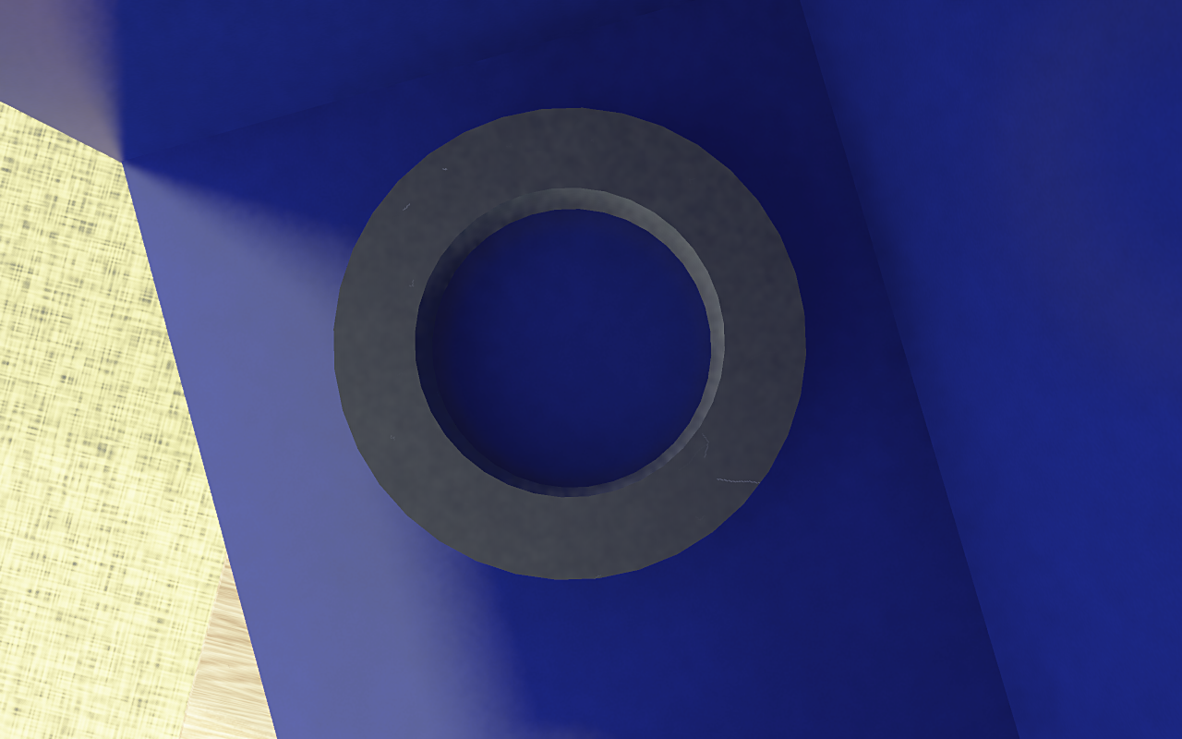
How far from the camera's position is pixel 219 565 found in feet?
4.057

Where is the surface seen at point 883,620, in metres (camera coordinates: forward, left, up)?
(0.237, -0.079, -0.068)

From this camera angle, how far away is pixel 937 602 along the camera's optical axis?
0.238 meters

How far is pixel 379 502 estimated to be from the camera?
23.8 cm

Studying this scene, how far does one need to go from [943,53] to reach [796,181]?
0.069 metres

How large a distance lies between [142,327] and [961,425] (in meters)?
1.264

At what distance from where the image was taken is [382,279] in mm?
216

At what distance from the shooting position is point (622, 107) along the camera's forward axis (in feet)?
0.794

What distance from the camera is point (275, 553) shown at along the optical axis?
238 millimetres

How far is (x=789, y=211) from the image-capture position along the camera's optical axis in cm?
24.1

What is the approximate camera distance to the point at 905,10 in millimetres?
185

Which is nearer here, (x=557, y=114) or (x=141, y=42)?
(x=141, y=42)

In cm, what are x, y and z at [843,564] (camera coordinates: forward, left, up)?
(23.8, -6.8, -5.3)

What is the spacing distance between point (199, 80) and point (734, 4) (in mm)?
141

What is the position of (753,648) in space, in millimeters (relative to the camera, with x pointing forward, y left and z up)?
(237, -44, -75)

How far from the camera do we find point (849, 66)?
0.222 metres

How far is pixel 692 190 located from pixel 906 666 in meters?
0.139

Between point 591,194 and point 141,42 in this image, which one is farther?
point 591,194

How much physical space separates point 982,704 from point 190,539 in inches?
47.74

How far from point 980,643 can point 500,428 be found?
142mm

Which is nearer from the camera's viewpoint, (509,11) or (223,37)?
(223,37)
